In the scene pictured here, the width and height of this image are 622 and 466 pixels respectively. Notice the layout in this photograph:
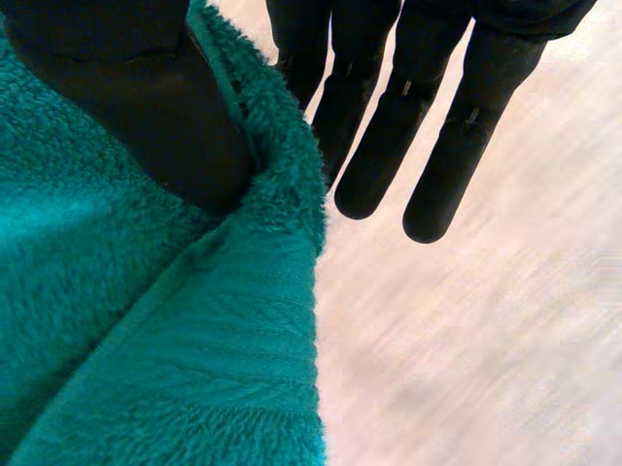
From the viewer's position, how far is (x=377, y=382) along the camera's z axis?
0.452 metres

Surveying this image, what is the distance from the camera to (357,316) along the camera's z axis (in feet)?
1.512

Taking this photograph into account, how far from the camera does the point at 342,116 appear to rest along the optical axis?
152 millimetres

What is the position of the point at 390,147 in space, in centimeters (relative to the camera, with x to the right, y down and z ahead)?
(3.1, -3.2, 14.6)

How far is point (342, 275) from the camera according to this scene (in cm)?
46.4

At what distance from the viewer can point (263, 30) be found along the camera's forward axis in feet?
1.612

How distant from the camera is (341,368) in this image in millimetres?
459

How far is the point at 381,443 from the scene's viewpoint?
44.7 cm

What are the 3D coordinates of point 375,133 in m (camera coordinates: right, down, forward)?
(0.026, -0.037, 0.147)

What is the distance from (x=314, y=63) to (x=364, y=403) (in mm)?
413

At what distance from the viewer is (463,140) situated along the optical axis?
13.2cm

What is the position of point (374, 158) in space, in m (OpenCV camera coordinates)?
(0.026, -0.027, 0.147)

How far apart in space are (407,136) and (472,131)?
0.078ft

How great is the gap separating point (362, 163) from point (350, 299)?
0.334m

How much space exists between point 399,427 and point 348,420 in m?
0.060

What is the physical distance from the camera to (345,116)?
0.152 metres
